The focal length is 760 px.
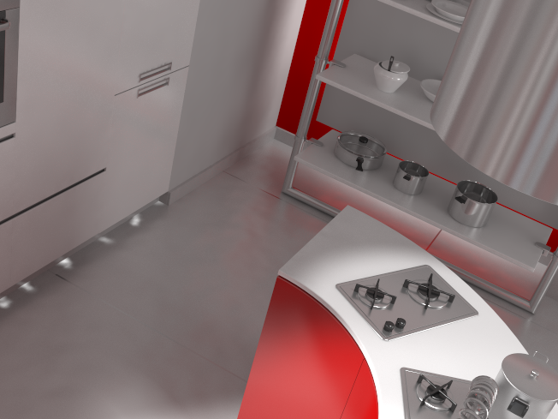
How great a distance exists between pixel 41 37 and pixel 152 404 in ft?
4.97

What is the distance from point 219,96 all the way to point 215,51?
0.34 metres

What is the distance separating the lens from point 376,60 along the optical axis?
455 cm

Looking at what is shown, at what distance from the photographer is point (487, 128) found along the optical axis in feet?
5.91

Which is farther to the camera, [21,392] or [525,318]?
[525,318]

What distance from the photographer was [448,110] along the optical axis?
6.31ft

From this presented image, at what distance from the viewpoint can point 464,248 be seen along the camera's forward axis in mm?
4776

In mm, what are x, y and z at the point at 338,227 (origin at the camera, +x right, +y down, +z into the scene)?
(233, 70, 2953)

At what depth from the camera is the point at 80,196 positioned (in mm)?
3610

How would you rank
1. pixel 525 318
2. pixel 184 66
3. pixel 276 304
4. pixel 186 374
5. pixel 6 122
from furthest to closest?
pixel 525 318
pixel 184 66
pixel 186 374
pixel 6 122
pixel 276 304

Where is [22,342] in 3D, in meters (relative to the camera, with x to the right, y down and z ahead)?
(-1.10, 0.57, 3.29)

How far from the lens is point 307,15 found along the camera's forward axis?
4986 millimetres

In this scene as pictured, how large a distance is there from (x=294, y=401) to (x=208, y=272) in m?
1.32

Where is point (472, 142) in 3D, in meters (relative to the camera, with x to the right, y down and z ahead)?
(0.47, -0.16, 1.84)

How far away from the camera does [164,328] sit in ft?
11.6

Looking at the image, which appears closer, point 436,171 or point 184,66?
point 184,66

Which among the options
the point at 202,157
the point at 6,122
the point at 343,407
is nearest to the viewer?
the point at 343,407

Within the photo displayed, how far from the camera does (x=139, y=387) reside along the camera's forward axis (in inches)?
126

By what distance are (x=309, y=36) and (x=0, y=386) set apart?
3002mm

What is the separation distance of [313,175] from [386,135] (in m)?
0.64

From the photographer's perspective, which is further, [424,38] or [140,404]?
[424,38]

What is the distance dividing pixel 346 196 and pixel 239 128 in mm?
824

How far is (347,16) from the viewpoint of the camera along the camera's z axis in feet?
14.9
